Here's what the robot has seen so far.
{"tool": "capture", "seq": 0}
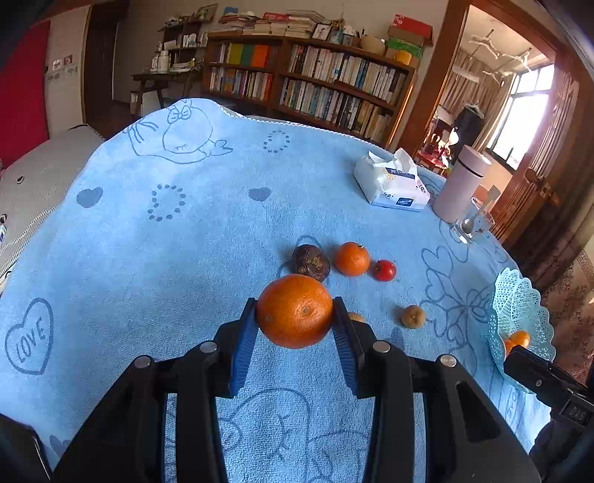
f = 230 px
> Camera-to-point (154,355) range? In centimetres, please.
The distance from the camera to point (154,355) is 14.6 centimetres.
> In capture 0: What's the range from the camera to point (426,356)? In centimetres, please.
The distance between the lens and point (426,356) is 19.8 centimetres.
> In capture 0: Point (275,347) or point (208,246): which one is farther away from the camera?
Of point (275,347) and point (208,246), the more remote from the camera is point (208,246).
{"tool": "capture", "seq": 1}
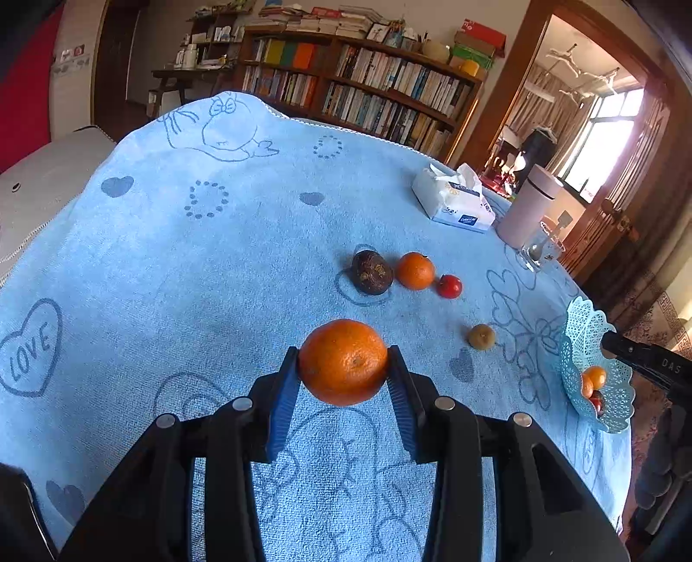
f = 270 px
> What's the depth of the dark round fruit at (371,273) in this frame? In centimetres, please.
The z-distance from the camera to the dark round fruit at (371,273) is 23.1 centimetres.
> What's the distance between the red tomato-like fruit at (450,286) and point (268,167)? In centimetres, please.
distance from the red tomato-like fruit at (450,286) to point (268,167) is roughly 28.1 centimetres
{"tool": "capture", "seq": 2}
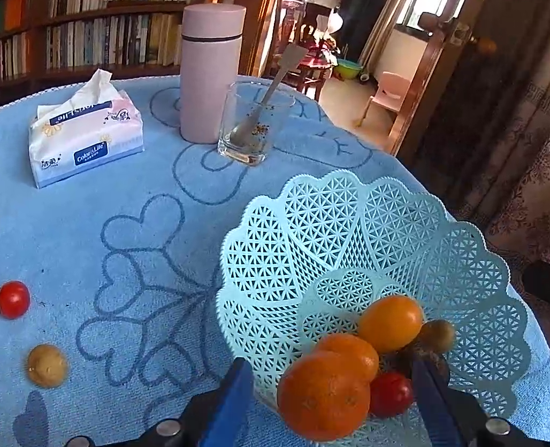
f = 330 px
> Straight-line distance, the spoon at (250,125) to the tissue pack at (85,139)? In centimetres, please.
Taking depth into account, the spoon at (250,125) and the tissue pack at (85,139) are 17.1 centimetres apart.
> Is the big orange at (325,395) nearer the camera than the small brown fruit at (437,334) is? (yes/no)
Yes.
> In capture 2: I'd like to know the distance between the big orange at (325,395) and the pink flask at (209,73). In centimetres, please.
Taking depth into account, the big orange at (325,395) and the pink flask at (209,73) are 31.3 centimetres apart.
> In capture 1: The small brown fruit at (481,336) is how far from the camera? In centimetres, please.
The depth of the small brown fruit at (481,336) is 22.8 centimetres.
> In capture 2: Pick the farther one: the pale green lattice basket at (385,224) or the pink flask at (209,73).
Between the pale green lattice basket at (385,224) and the pink flask at (209,73), the more distant from the lens is the pink flask.
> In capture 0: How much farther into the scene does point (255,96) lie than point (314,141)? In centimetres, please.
The front-to-back separation from point (314,141) back to point (255,96) is 99.8 centimetres.
